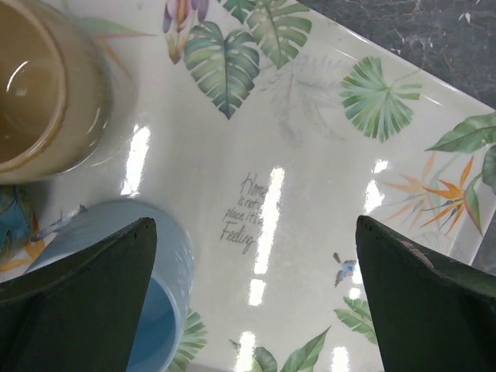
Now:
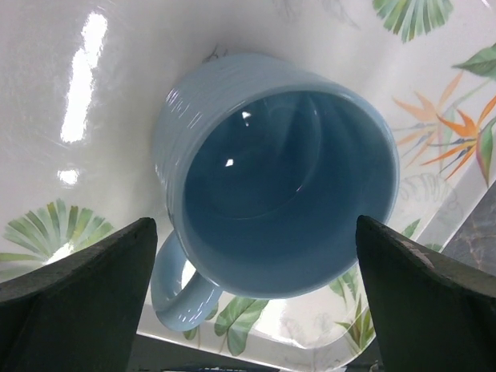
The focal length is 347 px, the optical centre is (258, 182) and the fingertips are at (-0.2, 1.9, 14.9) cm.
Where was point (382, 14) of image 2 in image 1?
[361, 127]
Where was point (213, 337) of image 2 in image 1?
out of view
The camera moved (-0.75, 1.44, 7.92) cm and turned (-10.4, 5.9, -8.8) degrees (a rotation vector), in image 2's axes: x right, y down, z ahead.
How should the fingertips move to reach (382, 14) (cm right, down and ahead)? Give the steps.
Same point in image 1: (361, 127)
Lens distortion: small
With the camera's turn undone = (361, 127) rotated by (10.4, -5.9, 8.8) degrees = (339, 77)
Shift in y = 77 − 14 = 63 px
Pixels from centre = 77 − 182 = -105 px
Depth = (focal length × move down − pixels from centre × move ahead) ÷ shift = (347 × 1.44 − (-105) × 7.92) ÷ 63 = (499.68 − (-831.6)) ÷ 63 = 1331.28 ÷ 63 = 21.1 cm
Right of the camera = (x − centre x) × depth ÷ focal length = (382 − 258) × 21.1 ÷ 347 = 7.5 cm
Down from the camera = (y − centre y) × depth ÷ focal length = (14 − 182) × 21.1 ÷ 347 = -10.2 cm
Offset = (right, down, depth) − fingertips = (7.5, -10.2, 21.1) − (-0.2, 1.9, 14.9) = (7.7, -12.1, 6.2) cm
Between the fingers? no
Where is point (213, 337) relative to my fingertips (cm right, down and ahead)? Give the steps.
Same point in image 1: out of view, so can't triangulate
Depth ≈ 25.0 cm
Right of the camera = (x − centre x) × depth ÷ focal length = (213 − 258) × 25.0 ÷ 347 = -3.2 cm
Down from the camera = (y − centre y) × depth ÷ focal length = (337 − 182) × 25.0 ÷ 347 = 11.2 cm
Offset = (right, down, depth) − fingertips = (-3.2, 11.2, 25.0) − (-0.2, 1.9, 14.9) = (-3.0, 9.3, 10.1) cm
Between the fingers? no
